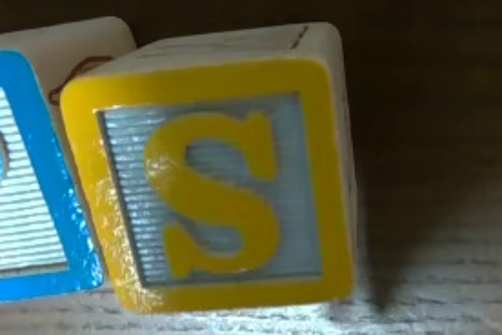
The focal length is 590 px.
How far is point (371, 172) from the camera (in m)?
0.097
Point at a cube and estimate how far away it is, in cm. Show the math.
Location: (208, 117)
Opposite edges: (83, 183), (349, 159)
Span in pixels = sqrt((349 - 83)^2 + (183 - 159)^2) = 267 px
Actual span: about 3.0 cm
Distance from the camera = focal length * actual span / span in pixels = 590 * 3.0 / 267 = 6.6 cm
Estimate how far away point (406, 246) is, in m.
0.102
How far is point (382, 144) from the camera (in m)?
0.095
